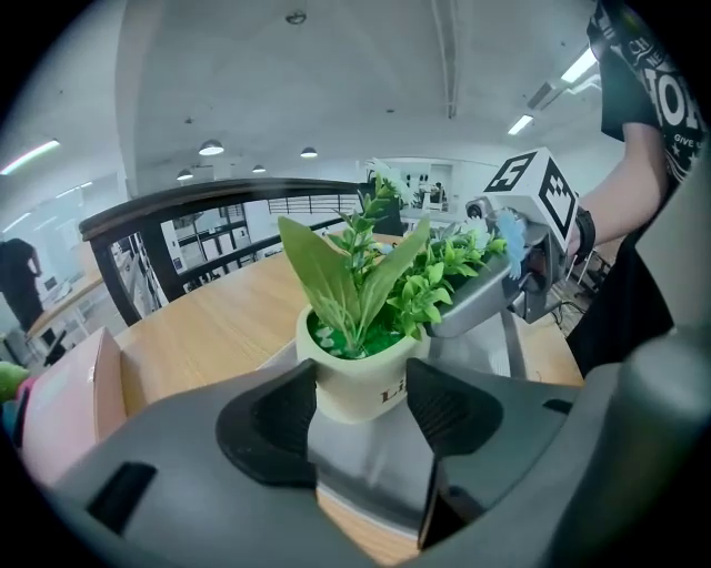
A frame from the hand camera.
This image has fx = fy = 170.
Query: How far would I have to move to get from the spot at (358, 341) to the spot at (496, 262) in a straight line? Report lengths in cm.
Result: 11 cm
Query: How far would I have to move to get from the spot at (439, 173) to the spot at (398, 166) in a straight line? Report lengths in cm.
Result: 168 cm
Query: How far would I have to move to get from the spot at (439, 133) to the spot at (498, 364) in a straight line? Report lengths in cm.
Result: 619 cm
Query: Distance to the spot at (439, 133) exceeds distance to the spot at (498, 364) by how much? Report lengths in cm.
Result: 360 cm
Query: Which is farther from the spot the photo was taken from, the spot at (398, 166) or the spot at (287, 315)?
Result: the spot at (398, 166)
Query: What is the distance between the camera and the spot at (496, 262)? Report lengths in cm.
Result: 10 cm
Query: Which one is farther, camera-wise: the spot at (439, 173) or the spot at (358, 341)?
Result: the spot at (439, 173)
